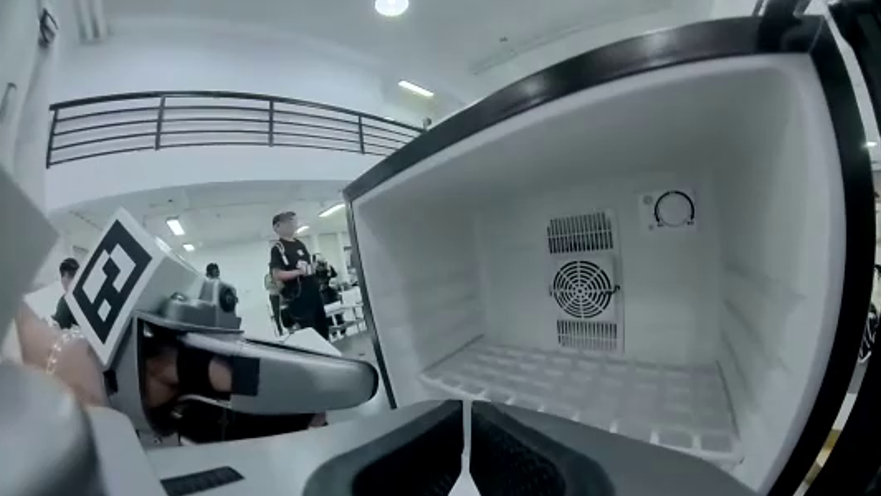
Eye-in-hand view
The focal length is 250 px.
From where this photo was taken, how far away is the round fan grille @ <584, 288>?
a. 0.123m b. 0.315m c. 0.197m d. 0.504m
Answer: b. 0.315m
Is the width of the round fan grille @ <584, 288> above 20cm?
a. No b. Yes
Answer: a. No
